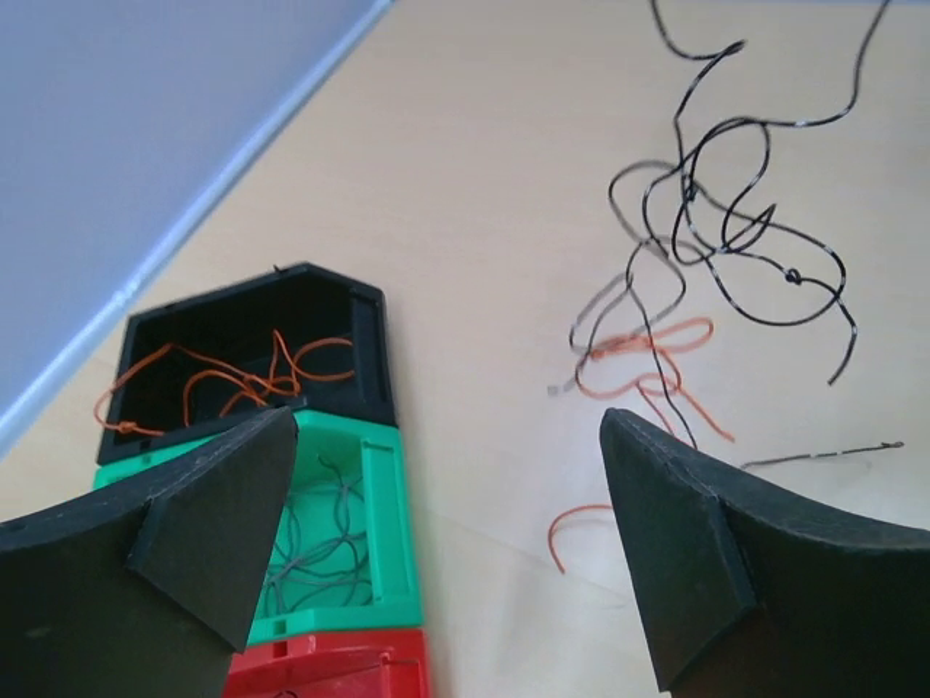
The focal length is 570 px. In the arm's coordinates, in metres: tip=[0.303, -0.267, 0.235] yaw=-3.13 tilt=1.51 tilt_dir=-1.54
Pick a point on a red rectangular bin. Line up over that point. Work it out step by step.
Red rectangular bin: at (372, 662)
Where the gripper would land: (551, 601)
Error right in the picture ≈ -0.088 m
Error up in the picture ≈ -0.033 m
Picture right, in the arm's axes = (cos(yaw), sin(yaw)) = (cos(-3.13), sin(-3.13)) = (-1.000, -0.012)
Picture up, in the arm's axes = (-sin(yaw), cos(yaw)) = (0.012, -1.000)
Move = error right · picture right + error up · picture up = -0.088 · (-1.000, -0.012) + (-0.033) · (0.012, -1.000) = (0.088, 0.034) m
Goal = tip + move = (0.303, -0.267) + (0.088, 0.034) = (0.391, -0.233) m
Length of the move = √(0.088² + 0.034²) = 0.094 m
Lined up already (within 0.02 m)? 0.094 ≥ 0.02, so no
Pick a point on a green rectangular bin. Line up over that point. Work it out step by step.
Green rectangular bin: at (346, 500)
Where the gripper would land: (551, 601)
Error right in the picture ≈ -0.128 m
Error up in the picture ≈ 0.067 m
Picture right, in the arm's axes = (cos(yaw), sin(yaw)) = (cos(-3.13), sin(-3.13)) = (-1.000, -0.012)
Picture up, in the arm's axes = (-sin(yaw), cos(yaw)) = (0.012, -1.000)
Move = error right · picture right + error up · picture up = -0.128 · (-1.000, -0.012) + 0.067 · (0.012, -1.000) = (0.129, -0.065) m
Goal = tip + move = (0.303, -0.267) + (0.129, -0.065) = (0.432, -0.332) m
Length of the move = √(0.129² + (-0.065)²) = 0.144 m
Lined up already (within 0.02 m)? 0.144 ≥ 0.02, so no
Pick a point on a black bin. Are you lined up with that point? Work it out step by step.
Black bin: at (305, 301)
Where the gripper would land: (551, 601)
Error right in the picture ≈ -0.157 m
Error up in the picture ≈ 0.204 m
Picture right, in the arm's axes = (cos(yaw), sin(yaw)) = (cos(-3.13), sin(-3.13)) = (-1.000, -0.012)
Picture up, in the arm's axes = (-sin(yaw), cos(yaw)) = (0.012, -1.000)
Move = error right · picture right + error up · picture up = -0.157 · (-1.000, -0.012) + 0.204 · (0.012, -1.000) = (0.159, -0.202) m
Goal = tip + move = (0.303, -0.267) + (0.159, -0.202) = (0.462, -0.469) m
Length of the move = √(0.159² + (-0.202)²) = 0.257 m
Lined up (within 0.02 m)? 0.257 ≥ 0.02, so no
